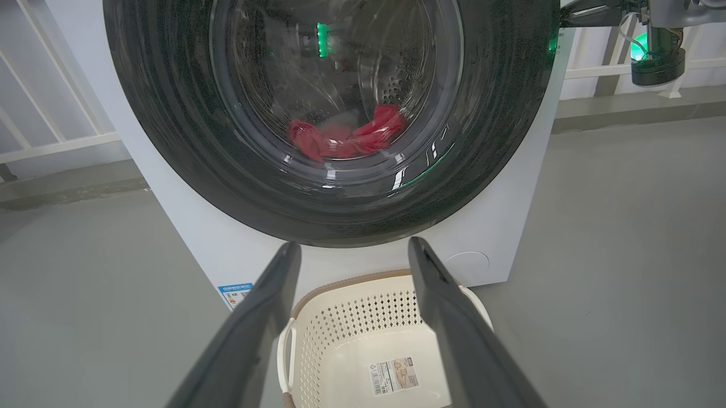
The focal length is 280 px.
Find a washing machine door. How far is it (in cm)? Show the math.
Pixel: (187, 170)
Edges: (140, 123), (531, 123)
Span in pixels = 531 - 140 = 391 px
Actual span ~ 42.5 cm
Depth = focal length * actual span / span in pixels = 280 * 42.5 / 391 = 30.4 cm
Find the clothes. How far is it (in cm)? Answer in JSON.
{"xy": [346, 139], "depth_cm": 43.6}
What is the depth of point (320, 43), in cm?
34.8
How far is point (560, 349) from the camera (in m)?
0.45
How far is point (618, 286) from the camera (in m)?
0.53
